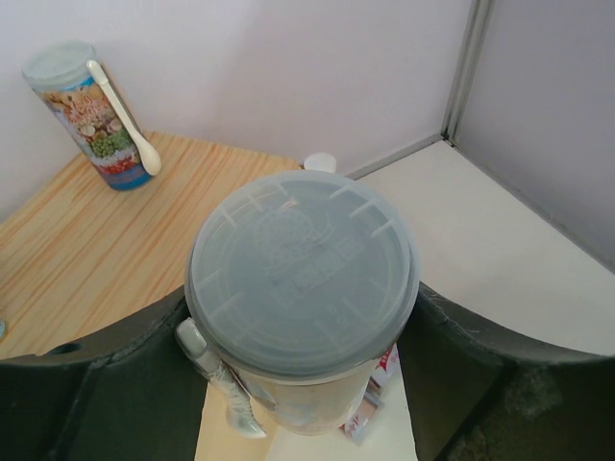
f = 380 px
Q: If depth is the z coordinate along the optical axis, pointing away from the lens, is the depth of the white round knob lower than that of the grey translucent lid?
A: No.
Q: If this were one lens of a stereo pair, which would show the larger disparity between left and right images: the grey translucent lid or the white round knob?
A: The grey translucent lid.
